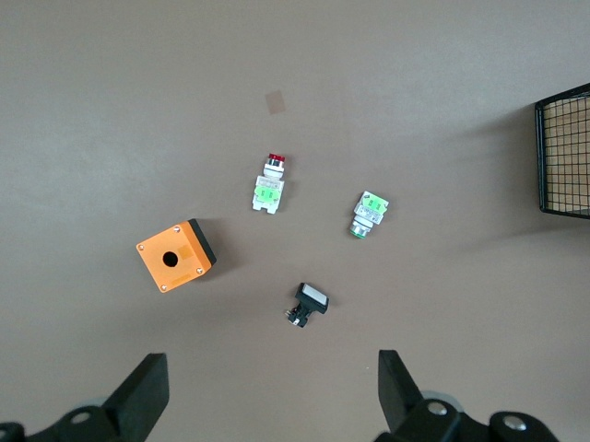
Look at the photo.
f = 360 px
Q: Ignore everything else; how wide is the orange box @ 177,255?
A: ~8.8 centimeters
